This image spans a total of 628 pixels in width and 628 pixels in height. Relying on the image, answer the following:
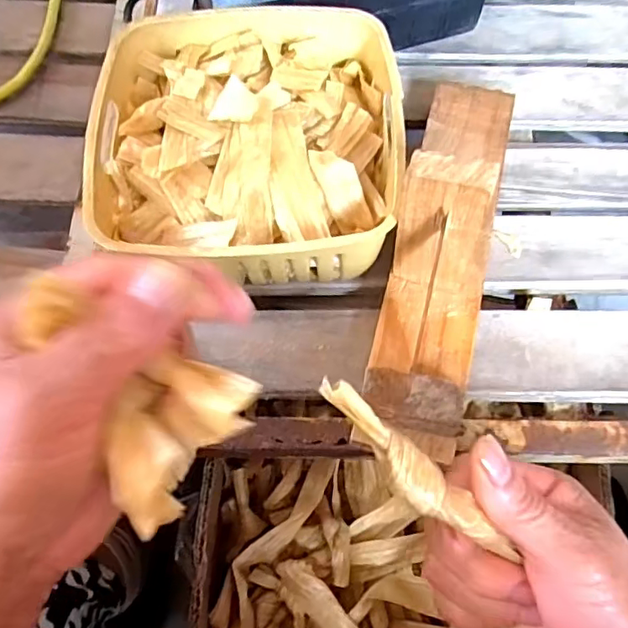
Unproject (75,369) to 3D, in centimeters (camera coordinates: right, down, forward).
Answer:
(-7.1, 1.6, 16.8)

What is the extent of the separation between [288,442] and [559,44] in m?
0.399

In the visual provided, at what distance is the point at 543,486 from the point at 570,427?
0.133m

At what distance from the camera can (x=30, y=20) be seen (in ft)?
1.586

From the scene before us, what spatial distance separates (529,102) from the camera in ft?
1.469

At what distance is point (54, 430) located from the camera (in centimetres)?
16.8

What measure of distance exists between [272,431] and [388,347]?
0.087 meters

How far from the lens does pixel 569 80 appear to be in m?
0.460

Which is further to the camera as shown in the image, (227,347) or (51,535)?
(227,347)

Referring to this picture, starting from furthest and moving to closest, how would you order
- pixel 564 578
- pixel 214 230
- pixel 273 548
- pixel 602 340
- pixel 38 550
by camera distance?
pixel 273 548 → pixel 602 340 → pixel 214 230 → pixel 564 578 → pixel 38 550

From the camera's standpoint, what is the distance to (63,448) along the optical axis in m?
0.170

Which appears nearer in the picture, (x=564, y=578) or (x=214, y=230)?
(x=564, y=578)

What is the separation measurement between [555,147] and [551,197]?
0.047m

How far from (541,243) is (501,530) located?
9.48 inches

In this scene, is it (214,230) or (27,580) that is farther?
(214,230)

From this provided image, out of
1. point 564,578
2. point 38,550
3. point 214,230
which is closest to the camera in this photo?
point 38,550

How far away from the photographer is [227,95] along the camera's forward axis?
342 mm

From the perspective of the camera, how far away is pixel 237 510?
0.459m

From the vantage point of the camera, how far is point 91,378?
17.0 cm

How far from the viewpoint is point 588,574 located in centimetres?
20.4

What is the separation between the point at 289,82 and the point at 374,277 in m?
0.140

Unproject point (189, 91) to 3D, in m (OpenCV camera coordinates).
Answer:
(-0.079, -0.141, 0.359)

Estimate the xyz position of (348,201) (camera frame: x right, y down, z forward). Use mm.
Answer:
(20, -67, 339)
